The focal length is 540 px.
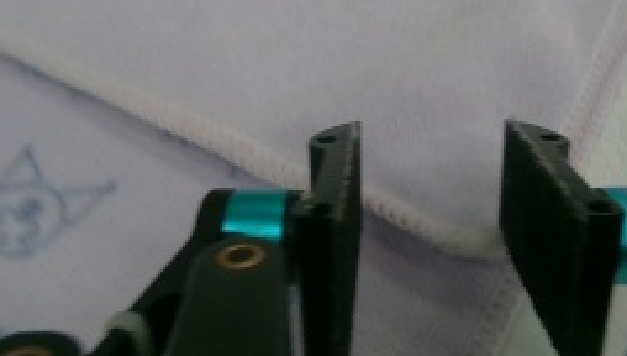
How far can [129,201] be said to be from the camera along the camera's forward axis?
0.132 meters

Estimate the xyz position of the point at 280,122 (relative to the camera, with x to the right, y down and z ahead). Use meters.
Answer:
(-0.008, -0.014, 0.136)

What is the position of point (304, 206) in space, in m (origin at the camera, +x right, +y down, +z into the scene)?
(-0.001, 0.004, 0.076)

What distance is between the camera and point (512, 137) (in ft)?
0.295

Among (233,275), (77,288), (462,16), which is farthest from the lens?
(462,16)

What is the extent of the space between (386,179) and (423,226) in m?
0.014

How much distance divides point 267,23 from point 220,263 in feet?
0.328

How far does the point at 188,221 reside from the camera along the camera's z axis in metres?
0.127

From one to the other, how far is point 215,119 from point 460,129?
6.1 centimetres

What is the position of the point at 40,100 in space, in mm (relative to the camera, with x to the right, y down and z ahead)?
(-72, -21, 151)

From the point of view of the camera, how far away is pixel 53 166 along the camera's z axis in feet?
0.458

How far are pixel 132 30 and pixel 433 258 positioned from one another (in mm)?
108

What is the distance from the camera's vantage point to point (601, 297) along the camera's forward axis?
7.0cm

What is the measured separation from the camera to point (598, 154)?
0.118 metres

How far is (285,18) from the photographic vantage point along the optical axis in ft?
0.503

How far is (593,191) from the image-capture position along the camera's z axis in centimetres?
7.1

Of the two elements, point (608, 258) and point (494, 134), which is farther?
point (494, 134)

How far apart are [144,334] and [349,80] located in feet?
0.291

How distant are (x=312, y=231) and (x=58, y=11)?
0.441 ft

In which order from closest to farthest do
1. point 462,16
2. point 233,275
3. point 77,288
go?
point 233,275 < point 77,288 < point 462,16

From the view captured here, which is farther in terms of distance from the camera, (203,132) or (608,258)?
(203,132)

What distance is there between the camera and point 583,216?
66mm
